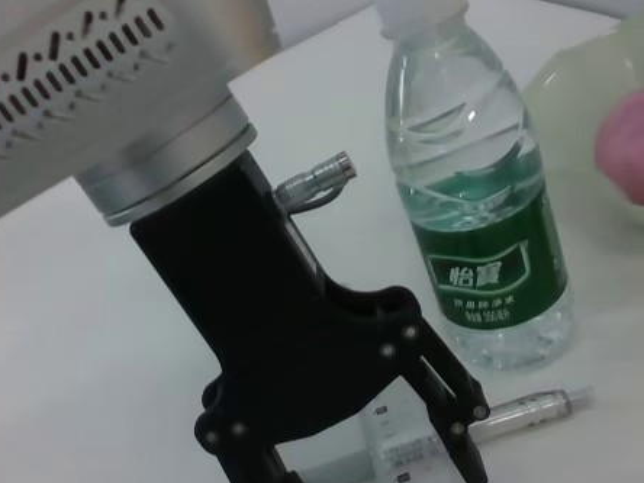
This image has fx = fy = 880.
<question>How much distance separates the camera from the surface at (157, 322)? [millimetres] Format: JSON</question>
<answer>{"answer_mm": 530}</answer>
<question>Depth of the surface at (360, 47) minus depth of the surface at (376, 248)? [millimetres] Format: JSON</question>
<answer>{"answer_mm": 288}</answer>
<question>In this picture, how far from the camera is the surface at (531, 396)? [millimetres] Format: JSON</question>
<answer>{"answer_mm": 366}</answer>
